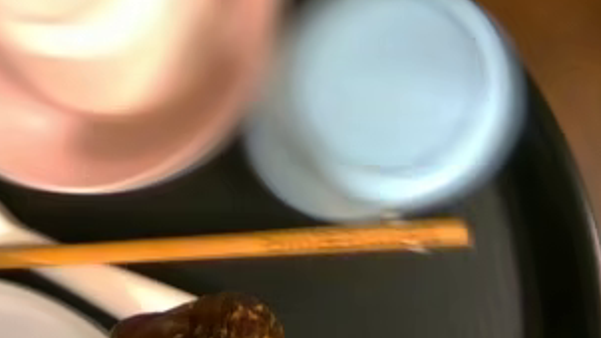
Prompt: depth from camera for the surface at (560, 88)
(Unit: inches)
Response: 10.0 in.

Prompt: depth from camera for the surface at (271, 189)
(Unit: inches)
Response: 9.5 in.

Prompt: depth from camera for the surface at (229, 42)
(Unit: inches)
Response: 7.9 in.

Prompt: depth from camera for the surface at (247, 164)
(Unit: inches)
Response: 9.5 in.

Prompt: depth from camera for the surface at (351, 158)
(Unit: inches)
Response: 6.3 in.

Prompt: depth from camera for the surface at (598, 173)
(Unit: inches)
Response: 10.0 in.

